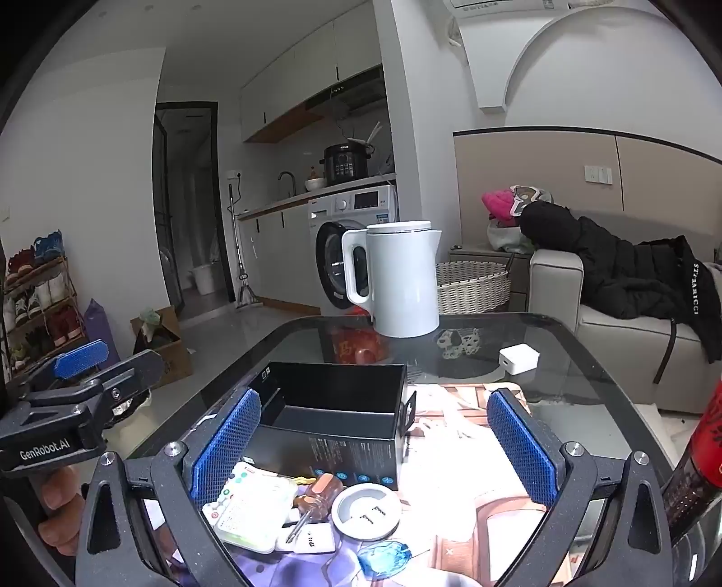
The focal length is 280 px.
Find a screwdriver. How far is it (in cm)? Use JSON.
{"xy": [314, 504], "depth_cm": 18.2}
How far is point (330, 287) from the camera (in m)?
1.575
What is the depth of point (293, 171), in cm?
235.0
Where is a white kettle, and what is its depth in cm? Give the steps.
Position in the image: (402, 300)
Edges: (390, 223), (398, 337)
Size in the image = sqrt((398 - 390)^2 + (337 - 223)^2) = 114 px
True size: about 22.1 cm
Distance = focal length * true size / size in the image = 280 * 22.1 / 114 = 54.3 cm
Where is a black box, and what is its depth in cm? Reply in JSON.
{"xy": [342, 421], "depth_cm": 31.8}
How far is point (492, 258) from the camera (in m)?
1.198
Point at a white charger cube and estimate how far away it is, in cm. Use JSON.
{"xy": [517, 359], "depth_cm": 37.4}
